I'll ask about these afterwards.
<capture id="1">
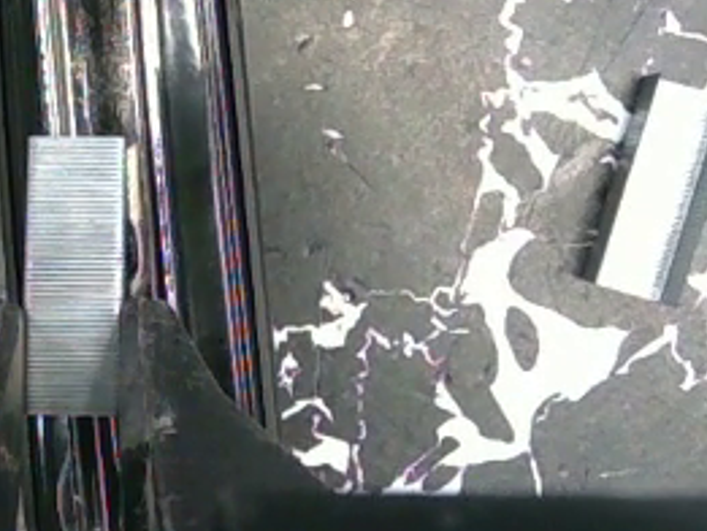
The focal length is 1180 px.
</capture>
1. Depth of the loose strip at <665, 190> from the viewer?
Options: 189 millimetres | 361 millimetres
189 millimetres
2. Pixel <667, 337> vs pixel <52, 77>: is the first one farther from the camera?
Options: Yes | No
Yes
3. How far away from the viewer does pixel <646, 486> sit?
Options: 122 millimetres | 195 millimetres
195 millimetres
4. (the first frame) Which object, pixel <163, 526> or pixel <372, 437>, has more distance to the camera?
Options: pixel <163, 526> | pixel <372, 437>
pixel <372, 437>
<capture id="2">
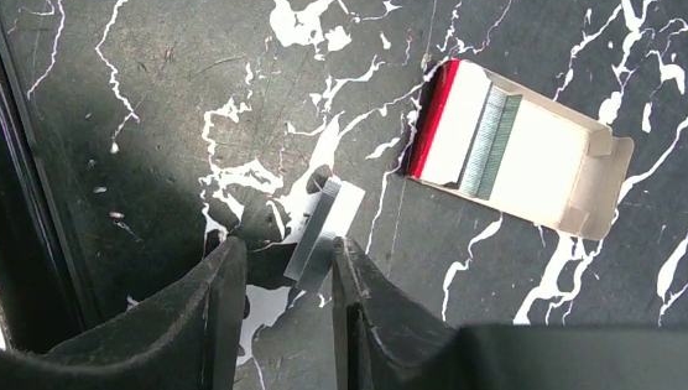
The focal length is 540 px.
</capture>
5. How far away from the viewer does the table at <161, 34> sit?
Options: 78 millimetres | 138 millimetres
138 millimetres
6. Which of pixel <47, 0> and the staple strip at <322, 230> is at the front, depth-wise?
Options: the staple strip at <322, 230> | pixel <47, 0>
pixel <47, 0>
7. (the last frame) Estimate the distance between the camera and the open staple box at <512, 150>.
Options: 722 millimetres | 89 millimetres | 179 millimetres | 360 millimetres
179 millimetres
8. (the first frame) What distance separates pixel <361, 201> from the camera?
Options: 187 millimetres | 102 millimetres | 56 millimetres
187 millimetres
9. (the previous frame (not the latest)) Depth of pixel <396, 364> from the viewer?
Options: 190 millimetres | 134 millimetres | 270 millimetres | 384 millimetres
190 millimetres
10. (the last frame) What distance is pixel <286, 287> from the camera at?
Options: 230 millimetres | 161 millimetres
161 millimetres
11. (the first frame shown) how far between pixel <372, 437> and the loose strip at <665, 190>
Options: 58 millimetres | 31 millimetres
58 millimetres
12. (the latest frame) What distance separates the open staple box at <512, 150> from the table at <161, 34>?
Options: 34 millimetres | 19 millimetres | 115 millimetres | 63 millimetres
115 millimetres
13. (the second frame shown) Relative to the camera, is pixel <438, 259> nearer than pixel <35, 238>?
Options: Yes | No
No
